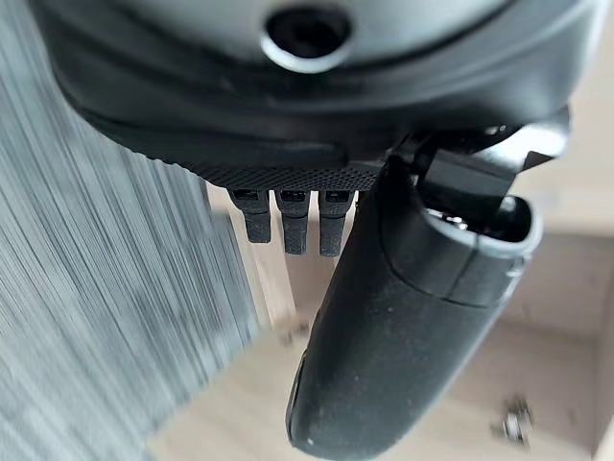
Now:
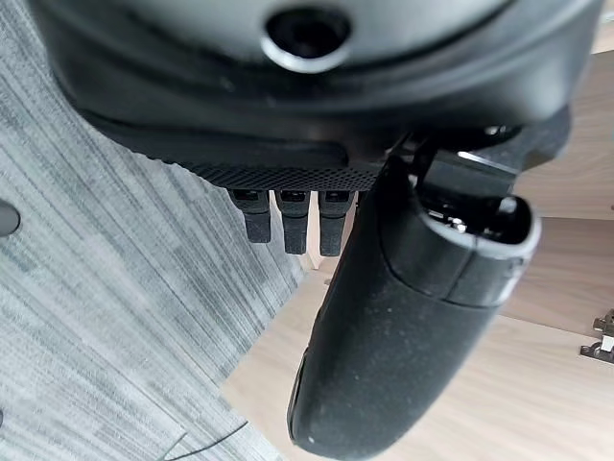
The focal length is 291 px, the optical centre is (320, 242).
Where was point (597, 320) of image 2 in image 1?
[505, 400]
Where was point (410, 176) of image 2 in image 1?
on the gripper
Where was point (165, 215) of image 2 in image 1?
[133, 255]
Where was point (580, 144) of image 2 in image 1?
hidden
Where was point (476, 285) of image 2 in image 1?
on the gripper
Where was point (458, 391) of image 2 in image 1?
out of view
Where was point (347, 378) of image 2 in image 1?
on the gripper
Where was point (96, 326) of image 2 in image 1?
[32, 359]
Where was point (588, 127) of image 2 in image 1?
hidden
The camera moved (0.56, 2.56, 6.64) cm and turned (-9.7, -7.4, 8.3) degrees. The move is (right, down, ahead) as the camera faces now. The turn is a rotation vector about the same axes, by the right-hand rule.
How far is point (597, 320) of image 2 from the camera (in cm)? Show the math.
Same point in image 1: (505, 400)
Lens distortion: small
Corrected for the turn = (505, 400) rotated by (9.7, 7.4, -8.3) degrees = (566, 322)
Parallax in x = 566 − 597 = -31 px
Pixels from centre = 566 − 320 = 246 px
Depth = (focal length × move right − pixels from centre × move ahead) / parallax = (291 × 0.56 − 246 × 6.64) / (-31) = (162.96 − 1633.44) / (-31) = -1470.48 / (-31) = 47.4 cm
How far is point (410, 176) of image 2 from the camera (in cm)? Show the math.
Same point in image 1: it moves with the camera, so can't triangulate
Depth by eye ≈ 6.2 cm
